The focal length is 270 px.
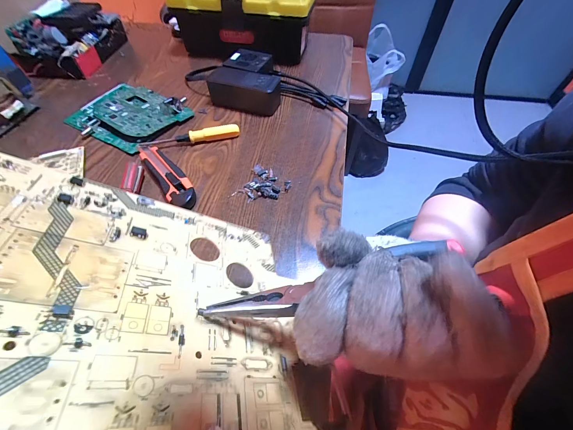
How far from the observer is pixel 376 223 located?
132.2 cm

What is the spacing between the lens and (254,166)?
424 mm

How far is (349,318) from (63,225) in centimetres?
17.2

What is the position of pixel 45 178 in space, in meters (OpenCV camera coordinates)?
(-0.159, -0.024, 0.178)

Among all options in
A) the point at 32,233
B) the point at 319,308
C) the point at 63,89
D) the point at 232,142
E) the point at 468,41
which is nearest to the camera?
the point at 319,308

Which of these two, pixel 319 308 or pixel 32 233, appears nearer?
pixel 319 308

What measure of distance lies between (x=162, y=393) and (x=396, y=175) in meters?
1.41

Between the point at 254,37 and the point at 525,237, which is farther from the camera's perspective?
the point at 254,37

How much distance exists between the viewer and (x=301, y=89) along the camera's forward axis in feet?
1.74

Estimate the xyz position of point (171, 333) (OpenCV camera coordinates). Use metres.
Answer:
(-0.064, 0.066, 0.150)

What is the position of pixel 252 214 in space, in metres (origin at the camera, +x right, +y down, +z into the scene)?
(-0.047, -0.001, 0.373)

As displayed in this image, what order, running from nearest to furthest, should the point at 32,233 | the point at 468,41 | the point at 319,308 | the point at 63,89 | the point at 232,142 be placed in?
the point at 319,308 → the point at 32,233 → the point at 232,142 → the point at 63,89 → the point at 468,41

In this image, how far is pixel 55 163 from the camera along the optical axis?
0.42m

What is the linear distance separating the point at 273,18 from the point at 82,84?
415 mm

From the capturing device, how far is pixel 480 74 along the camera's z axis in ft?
0.54

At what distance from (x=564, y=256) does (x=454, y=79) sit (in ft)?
6.50

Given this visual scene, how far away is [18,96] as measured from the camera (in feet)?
1.57

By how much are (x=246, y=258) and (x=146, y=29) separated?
778 mm

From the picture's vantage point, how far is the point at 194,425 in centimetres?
12.7

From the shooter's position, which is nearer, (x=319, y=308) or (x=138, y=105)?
(x=319, y=308)

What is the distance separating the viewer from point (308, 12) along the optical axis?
0.52 metres

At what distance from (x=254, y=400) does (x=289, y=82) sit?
535 millimetres

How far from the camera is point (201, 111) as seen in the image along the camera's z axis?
0.51 meters
